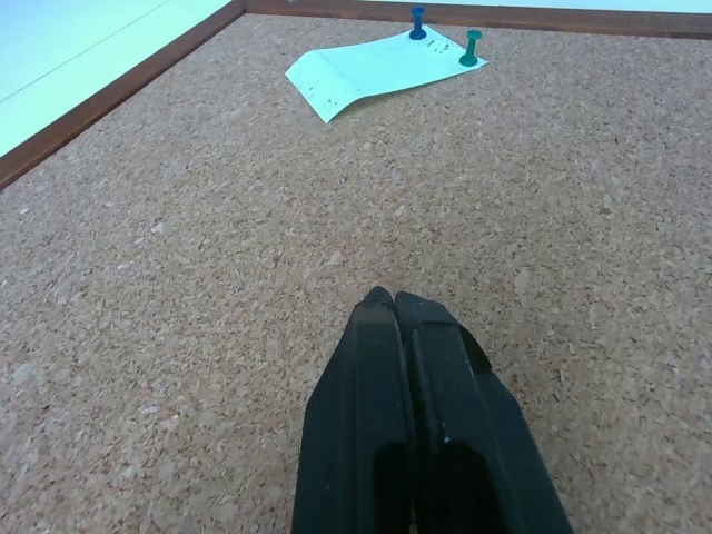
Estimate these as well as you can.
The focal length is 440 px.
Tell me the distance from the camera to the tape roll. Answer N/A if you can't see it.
N/A
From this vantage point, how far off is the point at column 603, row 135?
14.3cm
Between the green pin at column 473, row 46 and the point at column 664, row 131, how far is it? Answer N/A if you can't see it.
8.2cm
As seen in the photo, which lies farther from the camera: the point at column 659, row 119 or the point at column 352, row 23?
the point at column 352, row 23
